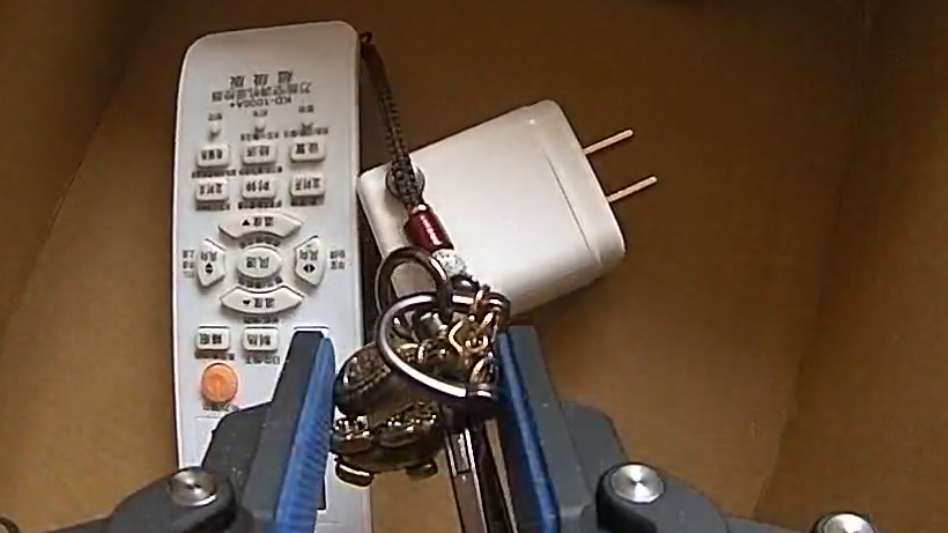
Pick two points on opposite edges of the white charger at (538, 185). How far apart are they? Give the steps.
Physical size ≈ 4.2 cm
Opposite edges: (506, 113), (584, 285)
Apparent size = √((584 - 506)² + (285 - 113)²) = 189 px
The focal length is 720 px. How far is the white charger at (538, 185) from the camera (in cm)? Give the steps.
Distance from the camera = focal length × physical size / apparent size = 720 × 4.2 / 189 = 16.0 cm
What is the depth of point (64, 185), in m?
0.192
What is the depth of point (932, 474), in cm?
8.5
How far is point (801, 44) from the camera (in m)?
0.182
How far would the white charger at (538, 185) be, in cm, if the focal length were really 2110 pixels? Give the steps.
Distance from the camera = focal length × physical size / apparent size = 2110 × 4.2 / 189 = 46.9 cm
